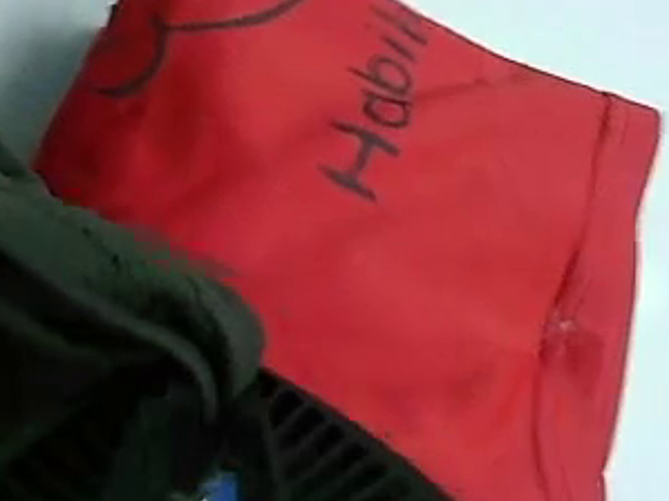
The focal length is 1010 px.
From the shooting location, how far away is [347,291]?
237mm

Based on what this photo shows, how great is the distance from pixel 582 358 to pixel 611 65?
0.16m

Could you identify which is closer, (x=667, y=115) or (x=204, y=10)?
(x=204, y=10)

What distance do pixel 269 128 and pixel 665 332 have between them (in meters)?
0.20

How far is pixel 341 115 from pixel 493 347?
0.07m

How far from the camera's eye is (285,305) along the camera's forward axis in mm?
231

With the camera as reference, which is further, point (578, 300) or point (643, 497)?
point (643, 497)

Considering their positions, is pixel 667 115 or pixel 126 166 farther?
pixel 667 115

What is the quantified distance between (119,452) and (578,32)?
1.007 feet

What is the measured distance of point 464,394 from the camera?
0.799ft

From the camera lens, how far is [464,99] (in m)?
0.27

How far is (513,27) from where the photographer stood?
14.48 inches

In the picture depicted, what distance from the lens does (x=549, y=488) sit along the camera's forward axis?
0.25 meters

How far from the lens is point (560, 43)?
37.5 centimetres

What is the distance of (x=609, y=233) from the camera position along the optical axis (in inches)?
10.65

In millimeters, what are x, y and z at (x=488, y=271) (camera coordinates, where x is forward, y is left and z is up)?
(253, -38, -5)

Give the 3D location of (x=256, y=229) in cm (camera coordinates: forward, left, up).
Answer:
(23.1, 1.8, 0.5)

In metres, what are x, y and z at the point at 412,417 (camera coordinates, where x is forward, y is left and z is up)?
(0.237, -0.018, -0.039)

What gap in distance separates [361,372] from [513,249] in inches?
2.09

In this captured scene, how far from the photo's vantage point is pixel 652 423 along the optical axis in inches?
14.15

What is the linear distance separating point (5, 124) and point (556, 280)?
160mm
